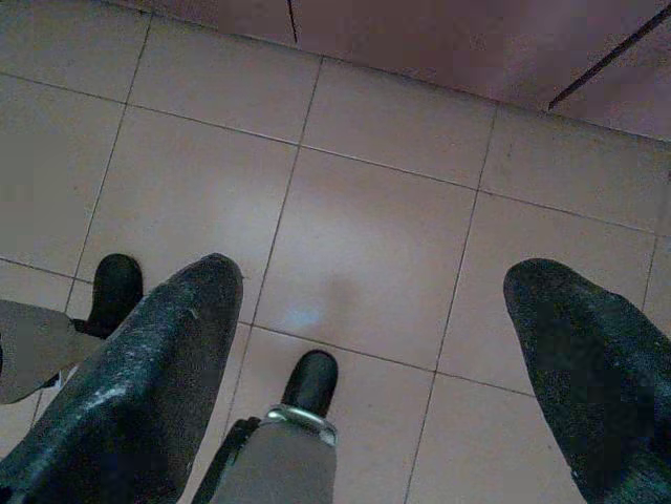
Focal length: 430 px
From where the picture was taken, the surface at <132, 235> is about 673 mm away.
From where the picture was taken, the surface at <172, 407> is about 65 mm away.
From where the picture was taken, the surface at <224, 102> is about 681 mm away.
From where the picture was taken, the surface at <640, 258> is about 662 mm away.
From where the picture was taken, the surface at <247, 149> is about 675 mm away.
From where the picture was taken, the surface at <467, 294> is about 655 mm away.
